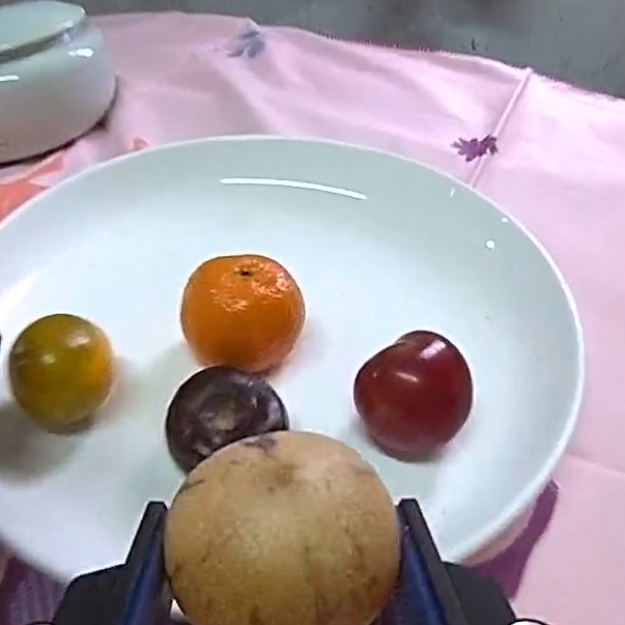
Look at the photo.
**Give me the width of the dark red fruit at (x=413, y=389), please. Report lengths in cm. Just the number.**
3.9

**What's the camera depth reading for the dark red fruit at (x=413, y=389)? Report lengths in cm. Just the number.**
19.9

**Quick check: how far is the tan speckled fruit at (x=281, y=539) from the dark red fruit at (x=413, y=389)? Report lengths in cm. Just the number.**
11.4

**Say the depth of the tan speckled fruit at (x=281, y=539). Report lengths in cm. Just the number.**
9.4

